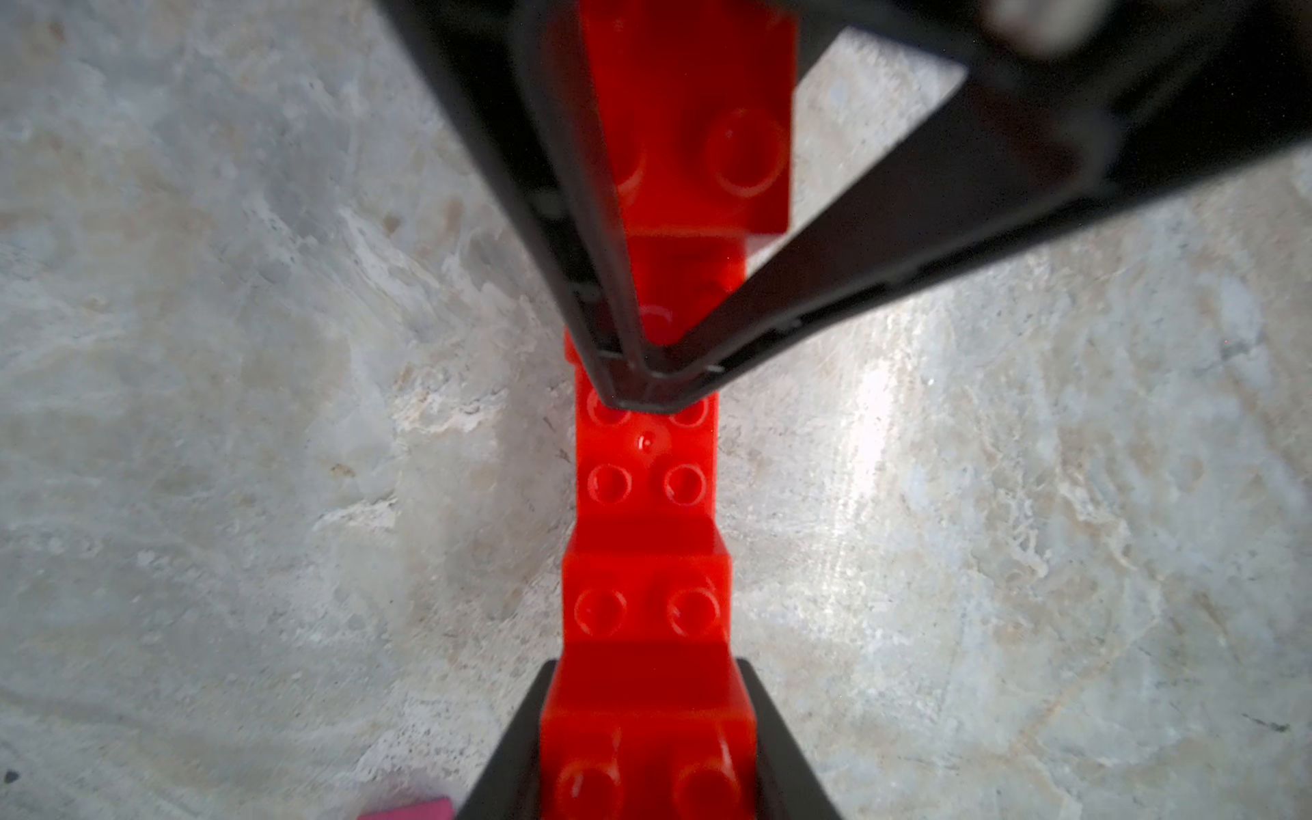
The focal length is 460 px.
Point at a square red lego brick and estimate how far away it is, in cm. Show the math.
Pixel: (649, 719)
Opposite edges: (541, 731), (755, 731)
Size in pixels = 755 − 541 = 214 px
Real size ≈ 3.1 cm
Distance = focal length × real size ÷ size in pixels = 460 × 3.1 ÷ 214 = 6.7 cm
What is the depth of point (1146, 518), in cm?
15.0
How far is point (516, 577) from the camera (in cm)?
14.3
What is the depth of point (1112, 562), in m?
0.15
